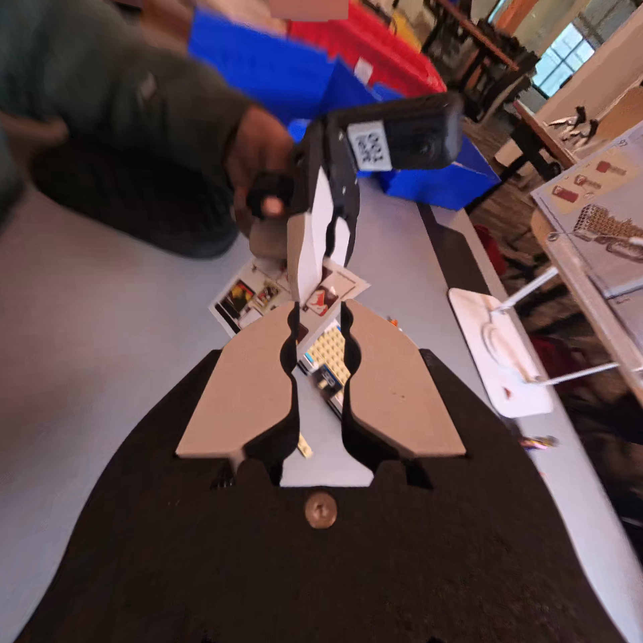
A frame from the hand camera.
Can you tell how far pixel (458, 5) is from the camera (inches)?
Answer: Close to 99.4 in.
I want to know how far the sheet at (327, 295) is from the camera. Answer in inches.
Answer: Looks like 6.5 in.
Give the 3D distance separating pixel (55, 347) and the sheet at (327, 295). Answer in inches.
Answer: Approximately 8.1 in.
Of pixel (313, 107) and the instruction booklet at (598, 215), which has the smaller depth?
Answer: The instruction booklet at (598, 215), it seems.
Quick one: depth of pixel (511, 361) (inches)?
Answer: Approximately 17.9 in.
